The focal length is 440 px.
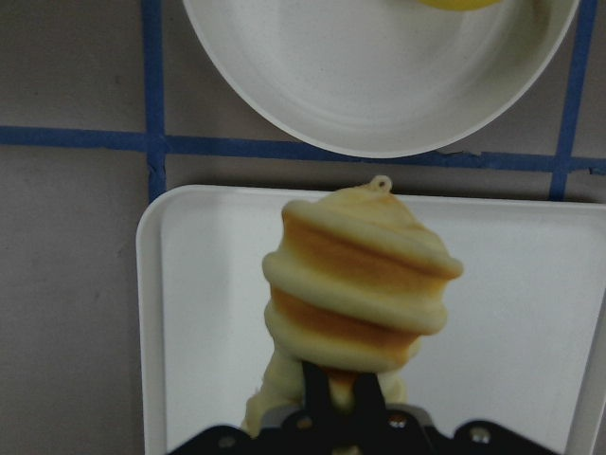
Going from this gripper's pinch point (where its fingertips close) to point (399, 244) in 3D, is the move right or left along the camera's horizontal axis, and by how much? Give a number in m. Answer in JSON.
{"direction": "right", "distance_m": 0.018}

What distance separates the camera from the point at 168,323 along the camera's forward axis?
289 millimetres

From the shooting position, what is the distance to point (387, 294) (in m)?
0.14

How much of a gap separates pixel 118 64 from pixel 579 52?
0.879ft

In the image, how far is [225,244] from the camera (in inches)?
10.92

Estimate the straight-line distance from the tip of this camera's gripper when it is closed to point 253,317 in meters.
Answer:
0.14

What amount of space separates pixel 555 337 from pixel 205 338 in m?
0.24

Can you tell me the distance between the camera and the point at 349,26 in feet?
0.80

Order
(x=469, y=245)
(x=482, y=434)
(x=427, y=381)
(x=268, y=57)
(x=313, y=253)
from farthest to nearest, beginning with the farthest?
(x=427, y=381), (x=469, y=245), (x=268, y=57), (x=313, y=253), (x=482, y=434)

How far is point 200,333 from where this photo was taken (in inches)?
11.54

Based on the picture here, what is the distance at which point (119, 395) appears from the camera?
30.4 centimetres

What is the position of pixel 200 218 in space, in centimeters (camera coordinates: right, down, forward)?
(-6.4, -0.6, 27.1)

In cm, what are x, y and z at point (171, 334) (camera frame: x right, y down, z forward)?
(-8.8, 7.0, 29.2)

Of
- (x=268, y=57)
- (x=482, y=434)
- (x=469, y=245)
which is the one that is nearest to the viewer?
(x=482, y=434)

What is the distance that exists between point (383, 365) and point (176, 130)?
184 millimetres

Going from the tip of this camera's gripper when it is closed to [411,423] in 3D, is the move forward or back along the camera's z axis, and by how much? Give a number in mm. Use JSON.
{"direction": "back", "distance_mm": 47}

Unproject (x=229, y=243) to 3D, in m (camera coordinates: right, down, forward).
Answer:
(-0.047, 0.009, 0.277)

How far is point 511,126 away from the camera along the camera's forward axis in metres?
0.27

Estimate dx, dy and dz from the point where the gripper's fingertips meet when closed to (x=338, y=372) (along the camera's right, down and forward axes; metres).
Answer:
(-0.001, -0.011, -0.018)

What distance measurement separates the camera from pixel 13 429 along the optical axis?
0.30m

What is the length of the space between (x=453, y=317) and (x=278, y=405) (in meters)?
0.19

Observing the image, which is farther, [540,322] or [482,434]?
[540,322]

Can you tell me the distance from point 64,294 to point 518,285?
29.7cm

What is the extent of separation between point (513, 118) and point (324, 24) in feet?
0.42

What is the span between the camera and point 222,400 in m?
0.31

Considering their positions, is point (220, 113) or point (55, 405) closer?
point (220, 113)

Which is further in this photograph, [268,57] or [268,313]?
[268,57]
